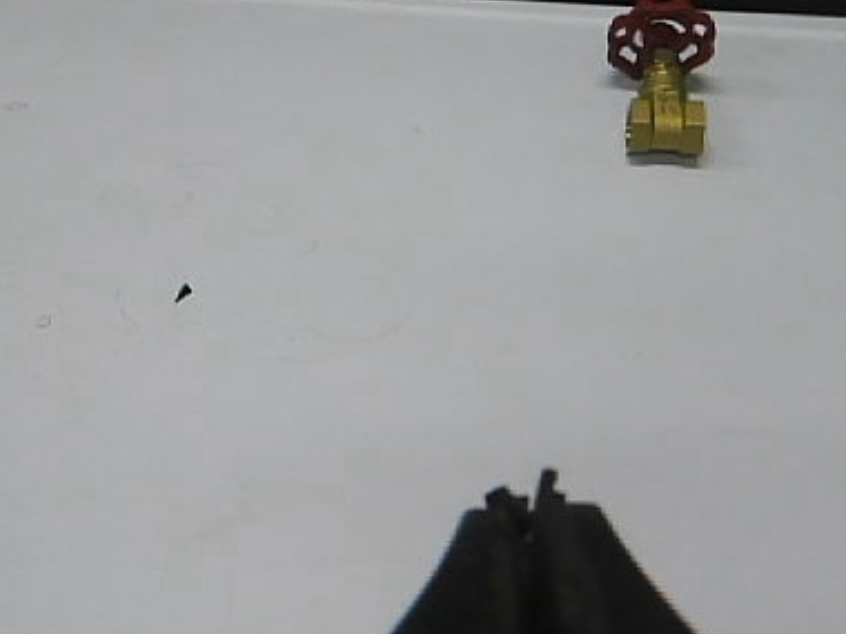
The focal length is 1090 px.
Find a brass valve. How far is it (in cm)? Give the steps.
Location: (664, 38)
Opposite edges: (654, 149), (664, 0)
Apparent size = sqrt((664 - 654)^2 + (149 - 0)^2) = 149 px
Physical size ≈ 7.0 cm
Depth = focal length * physical size / apparent size = 1090 * 7.0 / 149 = 51.2 cm
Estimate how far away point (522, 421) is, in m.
0.395
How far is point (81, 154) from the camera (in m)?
0.481
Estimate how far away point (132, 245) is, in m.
0.444
